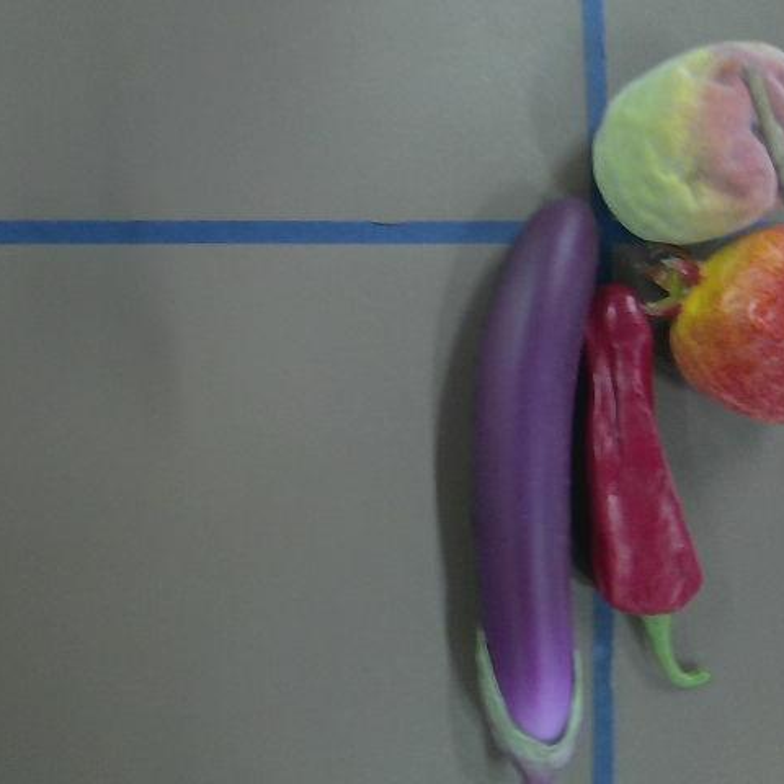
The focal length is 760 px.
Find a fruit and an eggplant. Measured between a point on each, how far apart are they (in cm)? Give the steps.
Fruit: at (703, 151), depth ≈ 27.4 cm
Eggplant: at (531, 338), depth ≈ 30.6 cm
Offset in the image plane ≈ 8.4 cm
Depth offset = 30.6 - 27.4 = 3.2 cm
Total distance = sqrt(offset in the image plane^2 + depth offset^2) = sqrt(8.4^2 + 3.2^2) = 9.0 cm
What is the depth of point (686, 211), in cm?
28.3
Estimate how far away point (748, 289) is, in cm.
28.9
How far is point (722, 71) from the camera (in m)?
0.276
